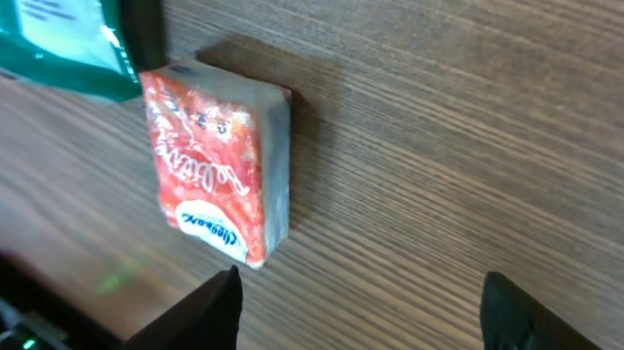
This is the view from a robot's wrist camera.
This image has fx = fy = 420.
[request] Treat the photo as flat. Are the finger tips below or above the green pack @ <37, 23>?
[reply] In the photo, the finger tips are below the green pack @ <37, 23>.
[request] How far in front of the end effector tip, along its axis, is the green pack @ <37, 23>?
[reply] Looks like 112 millimetres.
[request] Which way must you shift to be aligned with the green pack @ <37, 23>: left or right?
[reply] Looks like left.
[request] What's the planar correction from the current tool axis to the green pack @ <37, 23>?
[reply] Shift 142 millimetres left and 42 millimetres up.
